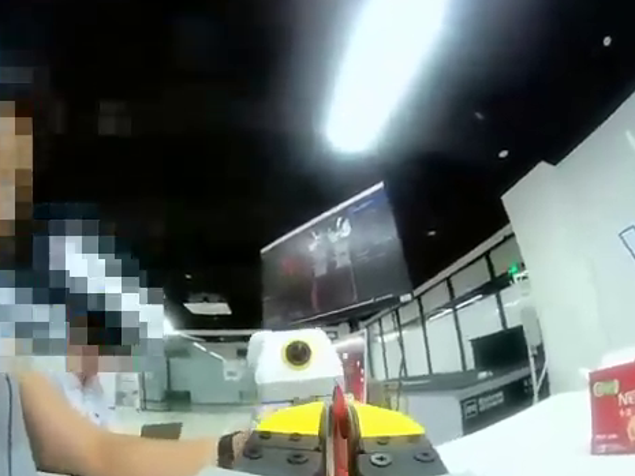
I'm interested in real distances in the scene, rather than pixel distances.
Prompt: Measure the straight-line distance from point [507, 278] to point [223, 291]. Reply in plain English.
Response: The real-world distance between point [507, 278] and point [223, 291] is approximately 4.25 m.

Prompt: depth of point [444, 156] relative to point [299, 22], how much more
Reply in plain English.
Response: Along the depth axis, point [444, 156] lies beyond point [299, 22] by 0.95 m.

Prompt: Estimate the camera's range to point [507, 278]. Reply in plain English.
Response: The scene depth at point [507, 278] is 3.25 m.

